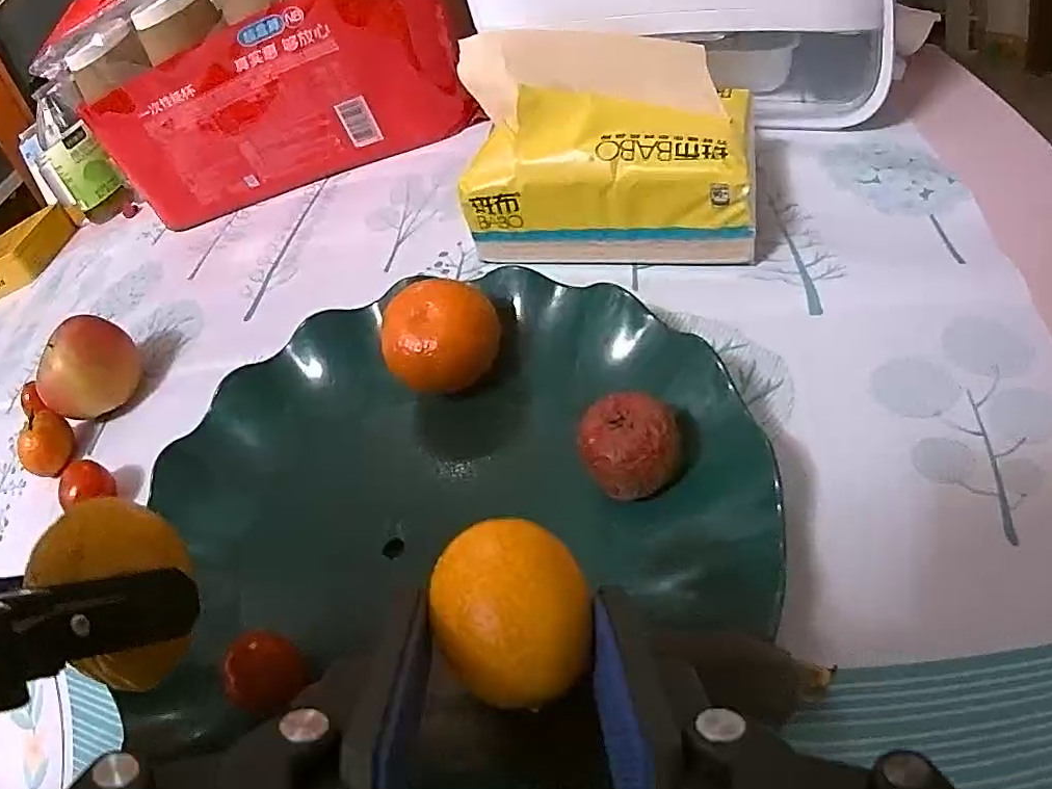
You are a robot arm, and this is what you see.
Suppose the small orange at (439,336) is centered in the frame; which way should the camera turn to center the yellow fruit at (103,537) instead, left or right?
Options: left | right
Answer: left
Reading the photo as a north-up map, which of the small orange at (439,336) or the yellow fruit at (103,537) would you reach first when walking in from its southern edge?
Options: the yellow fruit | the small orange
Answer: the yellow fruit
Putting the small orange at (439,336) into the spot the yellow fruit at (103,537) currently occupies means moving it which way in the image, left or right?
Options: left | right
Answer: left
